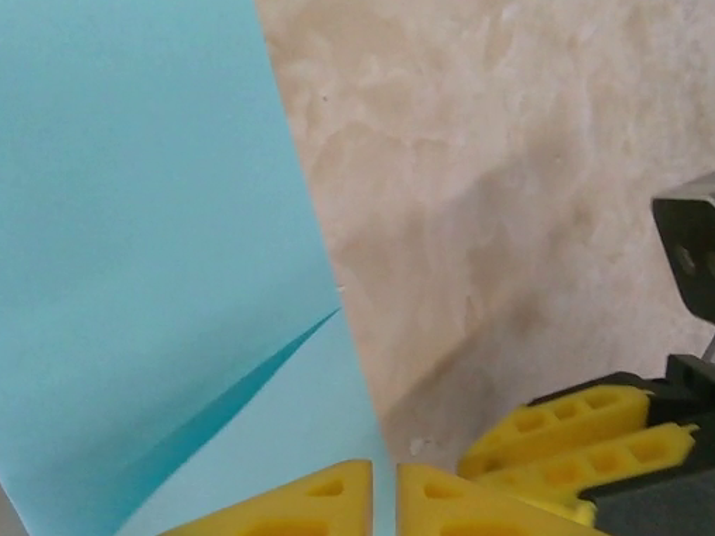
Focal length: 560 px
more distant: the point at (107,286) or the point at (459,379) - The point at (459,379).
the point at (459,379) → the point at (639,83) length - 9.0 inches.
the point at (676,507) distance to camera - 4.9 inches.
the point at (178,434) vs the point at (639,83) nearer - The point at (178,434).
lens-to-point at (78,145) distance - 4.9 inches.
the point at (614,26) camera distance - 11.8 inches.
real distance the point at (676,507) to the point at (107,286) - 5.6 inches.
